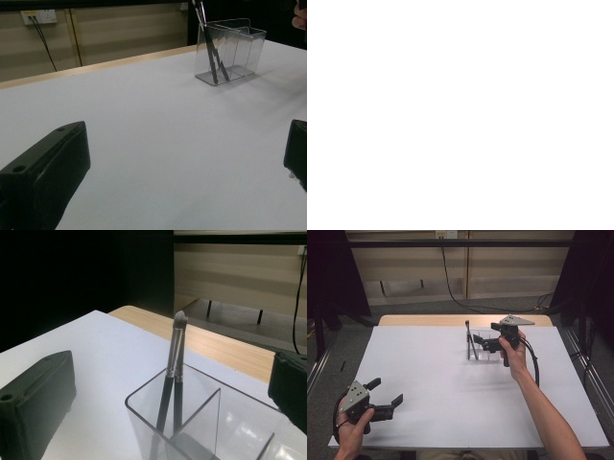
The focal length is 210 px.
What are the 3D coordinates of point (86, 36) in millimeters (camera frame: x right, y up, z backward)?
(-451, 531, -1421)

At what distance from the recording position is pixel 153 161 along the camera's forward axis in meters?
0.227

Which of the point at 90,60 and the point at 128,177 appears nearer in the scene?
the point at 128,177

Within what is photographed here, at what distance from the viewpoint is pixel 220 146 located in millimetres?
244

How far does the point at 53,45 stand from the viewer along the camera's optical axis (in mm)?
1336

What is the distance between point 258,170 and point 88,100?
26.2 centimetres

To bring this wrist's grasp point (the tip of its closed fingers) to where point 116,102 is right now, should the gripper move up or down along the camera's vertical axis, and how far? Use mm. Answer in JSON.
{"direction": "up", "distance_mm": 28}

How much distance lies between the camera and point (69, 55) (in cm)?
141.8

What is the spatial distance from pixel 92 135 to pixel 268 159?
21.1cm

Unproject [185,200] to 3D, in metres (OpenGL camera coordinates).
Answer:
(0.029, -0.078, -0.187)

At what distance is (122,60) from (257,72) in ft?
1.077

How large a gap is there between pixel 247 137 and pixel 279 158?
44 mm

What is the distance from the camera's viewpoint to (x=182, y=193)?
0.631ft

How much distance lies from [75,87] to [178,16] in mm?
1581

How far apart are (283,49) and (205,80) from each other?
13.60 inches

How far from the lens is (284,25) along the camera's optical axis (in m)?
0.990

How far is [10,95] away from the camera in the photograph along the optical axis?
1.163ft

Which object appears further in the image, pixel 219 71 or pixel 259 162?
pixel 219 71

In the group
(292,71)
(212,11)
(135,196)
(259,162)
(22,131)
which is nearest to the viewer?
(135,196)

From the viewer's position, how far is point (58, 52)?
137.0 cm

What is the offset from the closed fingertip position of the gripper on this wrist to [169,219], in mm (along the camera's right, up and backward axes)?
(-3, -80, -59)

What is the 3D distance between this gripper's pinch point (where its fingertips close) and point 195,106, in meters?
0.215

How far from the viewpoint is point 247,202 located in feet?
0.598

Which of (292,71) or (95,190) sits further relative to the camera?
(292,71)

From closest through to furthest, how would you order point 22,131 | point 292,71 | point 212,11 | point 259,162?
1. point 259,162
2. point 22,131
3. point 292,71
4. point 212,11

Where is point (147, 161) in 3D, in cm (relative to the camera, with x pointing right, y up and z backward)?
(-0.6, -5.1, -22.8)

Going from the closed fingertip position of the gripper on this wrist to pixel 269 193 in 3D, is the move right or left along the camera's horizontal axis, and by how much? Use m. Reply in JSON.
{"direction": "right", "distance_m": 0.092}
